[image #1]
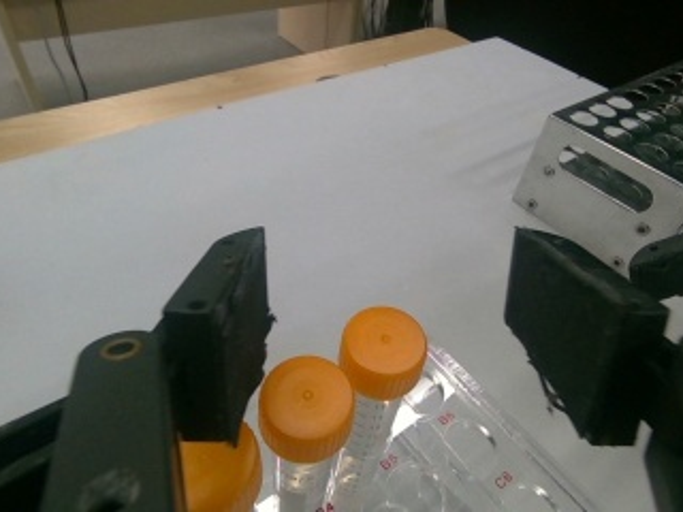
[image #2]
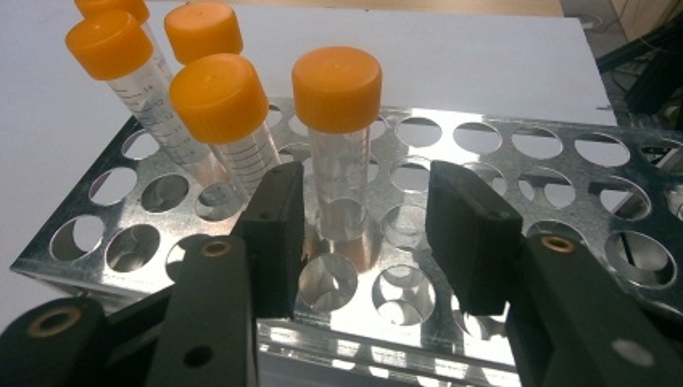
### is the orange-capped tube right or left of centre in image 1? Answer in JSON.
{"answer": "left"}

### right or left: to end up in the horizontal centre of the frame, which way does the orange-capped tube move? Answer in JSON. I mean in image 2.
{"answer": "right"}

